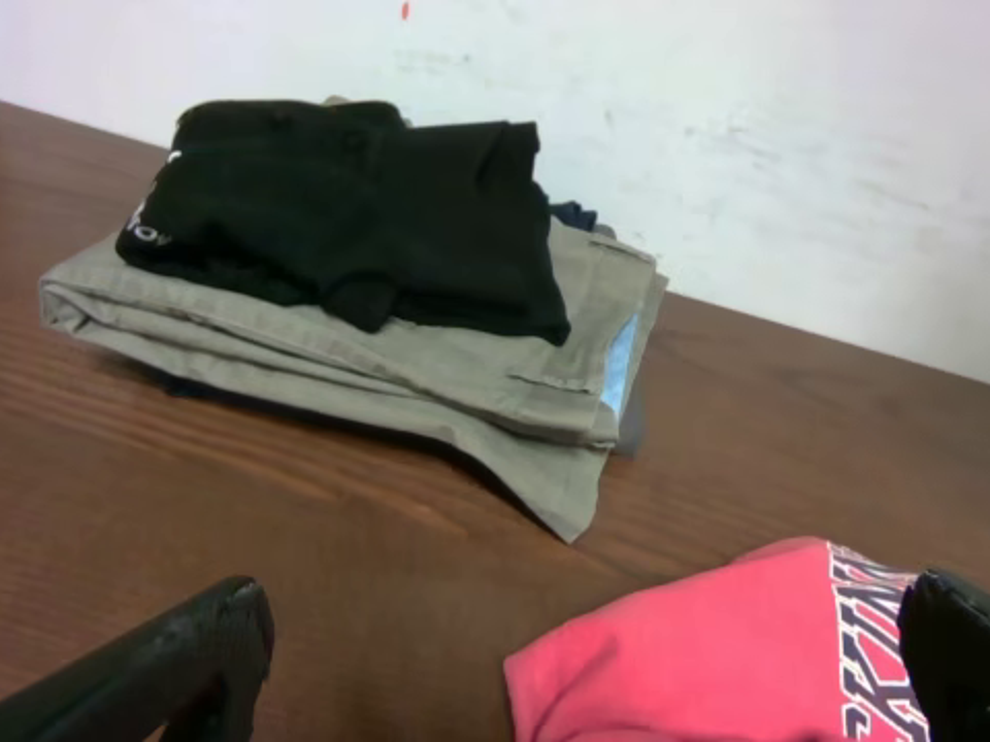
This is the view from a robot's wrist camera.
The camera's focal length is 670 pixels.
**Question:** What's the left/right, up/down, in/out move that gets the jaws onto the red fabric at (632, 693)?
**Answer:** right by 1.6cm, down by 14.4cm and forward by 10.0cm

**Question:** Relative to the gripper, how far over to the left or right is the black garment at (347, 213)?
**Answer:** left by 12.1cm

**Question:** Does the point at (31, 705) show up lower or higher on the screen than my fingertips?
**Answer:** lower

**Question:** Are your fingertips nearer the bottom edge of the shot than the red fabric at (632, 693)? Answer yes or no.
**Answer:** no

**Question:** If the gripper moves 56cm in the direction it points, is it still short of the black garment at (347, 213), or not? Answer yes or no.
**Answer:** no

